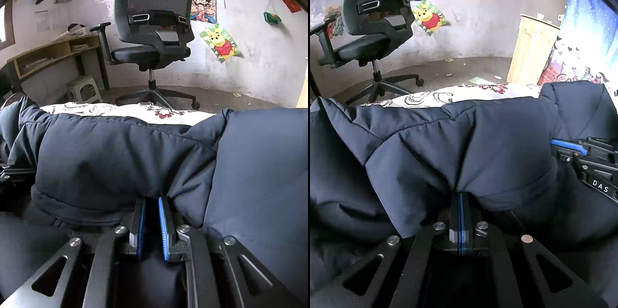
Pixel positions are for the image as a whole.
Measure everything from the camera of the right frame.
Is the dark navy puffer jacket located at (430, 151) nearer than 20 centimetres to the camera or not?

yes

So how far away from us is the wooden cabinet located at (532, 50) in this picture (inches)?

33 inches

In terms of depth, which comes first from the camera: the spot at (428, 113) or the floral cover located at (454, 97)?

the spot at (428, 113)

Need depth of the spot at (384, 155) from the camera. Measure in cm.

10 centimetres

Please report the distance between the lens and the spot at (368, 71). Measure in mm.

1019 millimetres

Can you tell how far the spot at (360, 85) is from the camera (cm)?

101 centimetres

